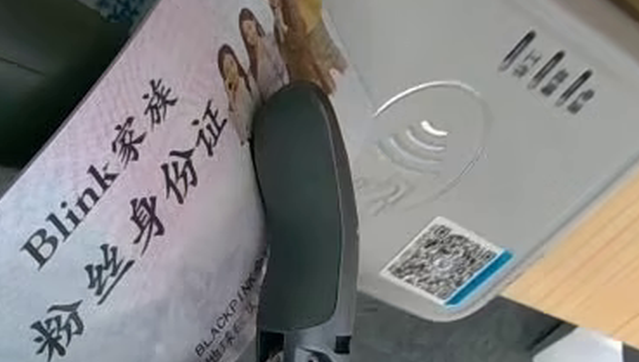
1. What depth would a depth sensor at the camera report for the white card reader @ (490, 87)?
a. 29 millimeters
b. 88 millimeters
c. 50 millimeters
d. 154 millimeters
d
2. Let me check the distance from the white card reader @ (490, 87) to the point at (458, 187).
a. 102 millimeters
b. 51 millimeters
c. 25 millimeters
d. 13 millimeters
c
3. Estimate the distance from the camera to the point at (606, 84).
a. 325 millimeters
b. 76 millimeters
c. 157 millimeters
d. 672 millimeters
c
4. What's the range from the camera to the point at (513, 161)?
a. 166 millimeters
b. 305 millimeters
a
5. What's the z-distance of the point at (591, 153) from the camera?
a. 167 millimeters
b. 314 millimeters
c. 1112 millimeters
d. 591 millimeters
a
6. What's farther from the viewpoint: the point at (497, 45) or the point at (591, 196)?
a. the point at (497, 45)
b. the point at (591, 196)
b
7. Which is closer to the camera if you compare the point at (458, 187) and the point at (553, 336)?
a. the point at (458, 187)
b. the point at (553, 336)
a
